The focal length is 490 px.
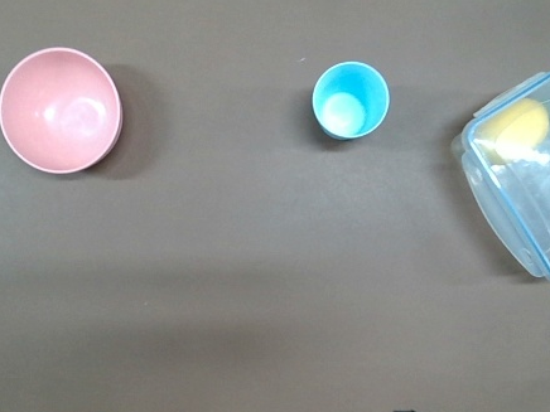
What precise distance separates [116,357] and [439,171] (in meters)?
0.450

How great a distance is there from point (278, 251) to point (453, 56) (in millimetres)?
309

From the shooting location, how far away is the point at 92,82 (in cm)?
57.2

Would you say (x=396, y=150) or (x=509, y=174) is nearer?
(x=509, y=174)

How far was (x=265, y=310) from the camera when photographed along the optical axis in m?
0.582

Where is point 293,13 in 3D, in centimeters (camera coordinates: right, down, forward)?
(2.2, -22.6, 59.0)

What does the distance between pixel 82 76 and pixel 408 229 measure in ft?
1.370

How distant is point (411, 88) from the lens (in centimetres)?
58.2

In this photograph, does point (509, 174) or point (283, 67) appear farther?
point (283, 67)

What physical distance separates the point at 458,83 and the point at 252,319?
37.1 cm

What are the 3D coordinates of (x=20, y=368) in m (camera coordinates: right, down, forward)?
(-0.316, 0.202, 0.595)

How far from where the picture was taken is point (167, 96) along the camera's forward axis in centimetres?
59.5

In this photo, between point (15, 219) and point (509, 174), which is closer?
point (509, 174)

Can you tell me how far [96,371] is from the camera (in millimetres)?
590

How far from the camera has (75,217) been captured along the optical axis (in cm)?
59.7

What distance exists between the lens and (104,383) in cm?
58.9

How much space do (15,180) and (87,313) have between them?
184 millimetres

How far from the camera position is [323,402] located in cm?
57.6

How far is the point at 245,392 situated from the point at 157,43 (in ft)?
1.422

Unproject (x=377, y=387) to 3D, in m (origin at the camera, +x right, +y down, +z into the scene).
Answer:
(0.125, 0.220, 0.575)

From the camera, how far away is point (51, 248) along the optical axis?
59.7cm
